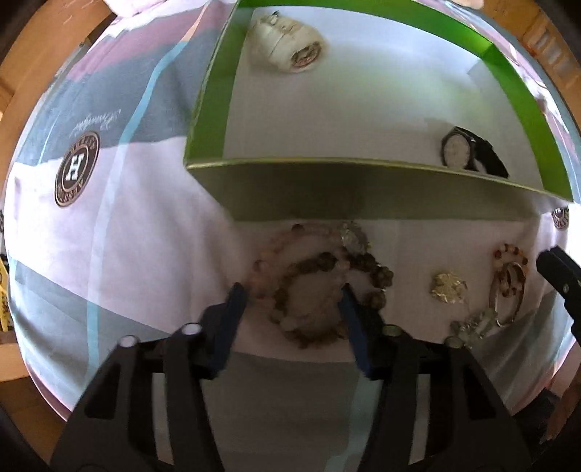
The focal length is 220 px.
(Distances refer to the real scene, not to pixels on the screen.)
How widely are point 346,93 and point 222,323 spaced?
177mm

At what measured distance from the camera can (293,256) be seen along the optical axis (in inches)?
5.01

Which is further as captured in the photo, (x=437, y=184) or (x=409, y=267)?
(x=409, y=267)

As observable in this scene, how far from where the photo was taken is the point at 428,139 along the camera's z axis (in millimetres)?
144

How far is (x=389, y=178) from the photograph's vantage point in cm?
7.0

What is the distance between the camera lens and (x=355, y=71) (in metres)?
0.155

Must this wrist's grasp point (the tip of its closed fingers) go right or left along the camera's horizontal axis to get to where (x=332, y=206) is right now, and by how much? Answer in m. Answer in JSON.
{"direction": "right", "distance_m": 0.020}

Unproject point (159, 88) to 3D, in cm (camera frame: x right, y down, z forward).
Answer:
(-12.3, -13.5, 15.2)

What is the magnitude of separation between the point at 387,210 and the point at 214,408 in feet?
0.542

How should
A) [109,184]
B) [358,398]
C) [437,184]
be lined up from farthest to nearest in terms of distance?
[109,184], [358,398], [437,184]

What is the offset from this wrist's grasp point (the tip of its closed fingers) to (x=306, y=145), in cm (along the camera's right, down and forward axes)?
(1.1, -9.1, 0.9)

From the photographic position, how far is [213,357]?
6.3cm

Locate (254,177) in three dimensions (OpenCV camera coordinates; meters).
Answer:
(-0.012, -0.017, 0.071)

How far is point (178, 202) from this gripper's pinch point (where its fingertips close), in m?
0.091

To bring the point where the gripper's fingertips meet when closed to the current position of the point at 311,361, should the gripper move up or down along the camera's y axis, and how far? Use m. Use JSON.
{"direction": "down", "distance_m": 0.043}

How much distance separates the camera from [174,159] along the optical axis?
137 mm

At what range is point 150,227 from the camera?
0.129m

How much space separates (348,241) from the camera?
12.9 centimetres

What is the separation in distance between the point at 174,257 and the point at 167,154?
0.247 feet

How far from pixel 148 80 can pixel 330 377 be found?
0.987 feet

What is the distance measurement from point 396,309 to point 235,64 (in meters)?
0.178

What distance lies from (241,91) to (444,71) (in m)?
0.236

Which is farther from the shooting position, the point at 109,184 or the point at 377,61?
the point at 377,61

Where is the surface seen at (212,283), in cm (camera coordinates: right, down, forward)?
(-4.6, 3.1, 12.4)

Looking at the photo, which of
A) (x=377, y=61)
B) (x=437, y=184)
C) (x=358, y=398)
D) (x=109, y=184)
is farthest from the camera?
(x=377, y=61)

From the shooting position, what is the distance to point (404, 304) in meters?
0.122
